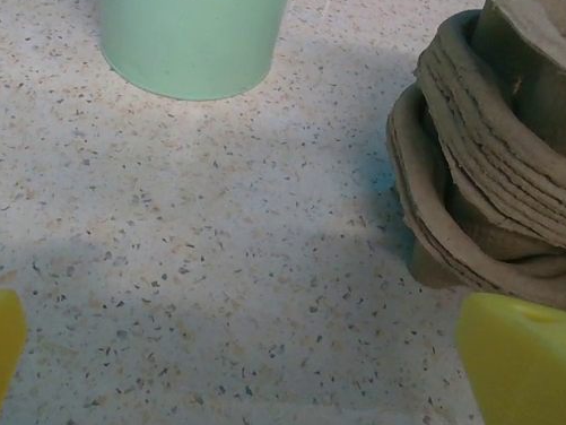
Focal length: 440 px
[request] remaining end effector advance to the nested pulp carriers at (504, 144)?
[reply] 48 millimetres
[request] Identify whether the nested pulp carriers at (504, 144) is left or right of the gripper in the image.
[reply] right
